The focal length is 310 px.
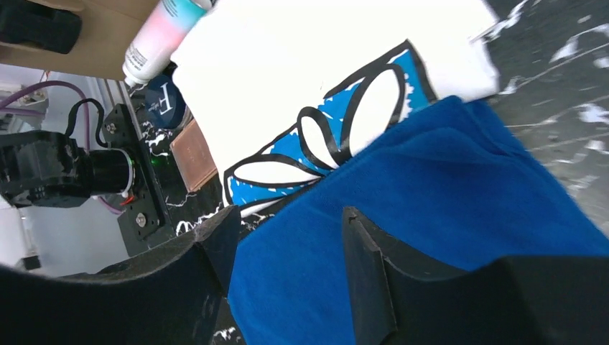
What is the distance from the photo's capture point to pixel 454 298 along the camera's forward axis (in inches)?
1.78

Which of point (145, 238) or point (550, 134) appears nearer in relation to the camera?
point (550, 134)

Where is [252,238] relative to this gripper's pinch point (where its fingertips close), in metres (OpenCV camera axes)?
(-0.045, 0.045, 0.163)

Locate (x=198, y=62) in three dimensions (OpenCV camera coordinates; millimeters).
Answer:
(-112, -119, 327)

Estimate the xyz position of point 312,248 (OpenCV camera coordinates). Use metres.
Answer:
(0.006, 0.064, 0.277)

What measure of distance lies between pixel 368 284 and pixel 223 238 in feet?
0.18

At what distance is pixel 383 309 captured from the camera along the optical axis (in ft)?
0.24

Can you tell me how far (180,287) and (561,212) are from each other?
210 millimetres

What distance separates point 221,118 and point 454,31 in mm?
222

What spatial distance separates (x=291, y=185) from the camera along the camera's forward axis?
274 millimetres

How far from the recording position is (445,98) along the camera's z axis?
0.648 ft

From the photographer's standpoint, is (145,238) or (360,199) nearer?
(360,199)

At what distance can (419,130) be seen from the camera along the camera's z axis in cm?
20.7

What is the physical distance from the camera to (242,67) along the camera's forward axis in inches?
11.84

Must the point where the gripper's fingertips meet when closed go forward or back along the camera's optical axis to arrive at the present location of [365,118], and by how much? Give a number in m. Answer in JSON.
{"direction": "forward", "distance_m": 0.081}

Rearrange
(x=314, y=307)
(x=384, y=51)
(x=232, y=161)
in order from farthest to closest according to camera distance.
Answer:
(x=232, y=161)
(x=314, y=307)
(x=384, y=51)

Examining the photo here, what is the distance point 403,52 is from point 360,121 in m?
0.06

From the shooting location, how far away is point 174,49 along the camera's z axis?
34.8 centimetres

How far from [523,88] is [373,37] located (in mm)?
106

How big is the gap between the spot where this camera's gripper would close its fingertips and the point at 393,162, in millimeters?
111

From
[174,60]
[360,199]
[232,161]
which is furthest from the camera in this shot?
[174,60]

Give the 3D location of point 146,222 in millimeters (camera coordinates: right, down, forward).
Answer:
(-220, 65, 431)

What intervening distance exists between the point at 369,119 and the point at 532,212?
4.66 inches

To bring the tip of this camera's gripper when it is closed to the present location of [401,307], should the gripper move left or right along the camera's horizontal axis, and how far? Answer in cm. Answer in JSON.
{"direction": "right", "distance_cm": 2.6}

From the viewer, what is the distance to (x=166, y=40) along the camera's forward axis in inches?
13.50

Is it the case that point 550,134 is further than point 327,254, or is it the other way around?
point 327,254

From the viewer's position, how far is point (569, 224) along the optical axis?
0.18 m
